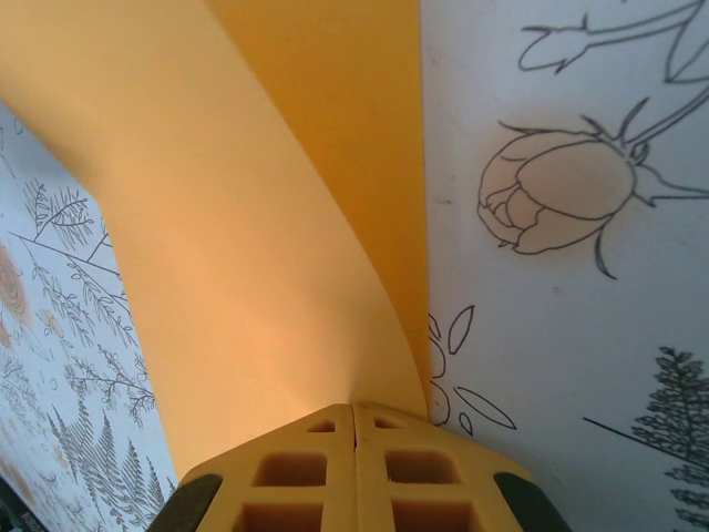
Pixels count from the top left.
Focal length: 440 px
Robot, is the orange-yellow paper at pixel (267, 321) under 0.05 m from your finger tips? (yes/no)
Yes

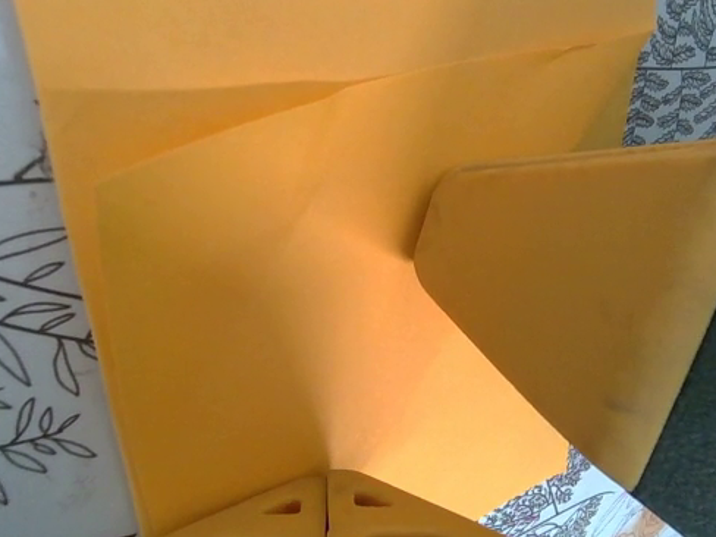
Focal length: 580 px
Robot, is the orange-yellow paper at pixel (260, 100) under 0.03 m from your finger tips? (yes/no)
No

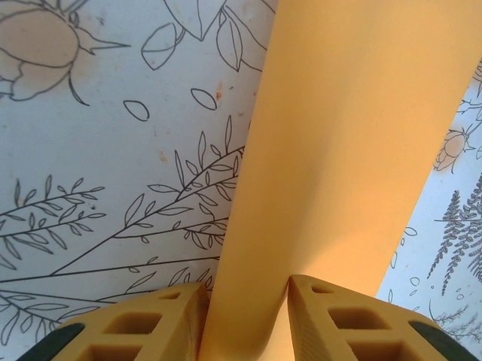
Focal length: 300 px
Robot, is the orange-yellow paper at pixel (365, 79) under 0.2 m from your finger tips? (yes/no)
Yes

